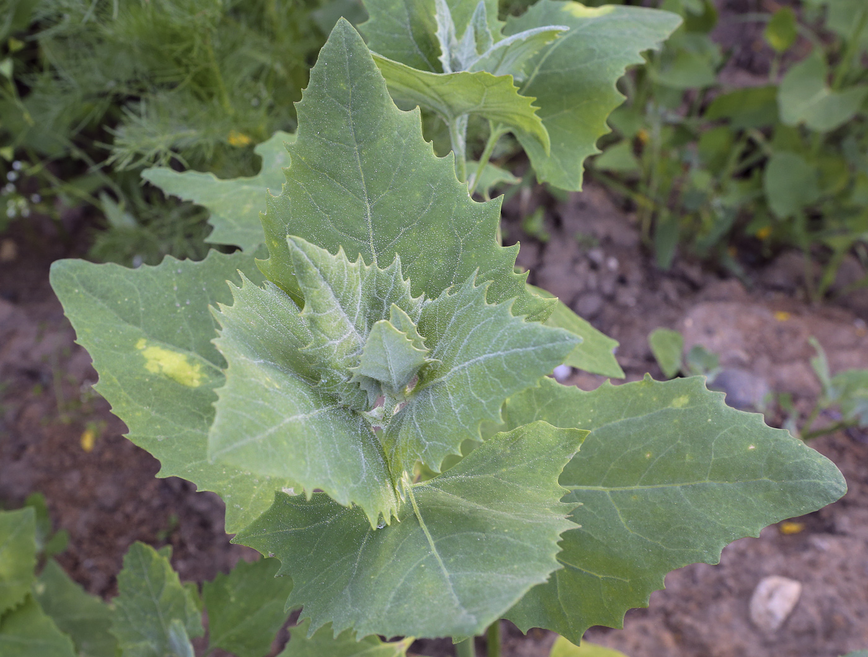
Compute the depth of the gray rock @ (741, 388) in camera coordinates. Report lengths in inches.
15.2 inches.
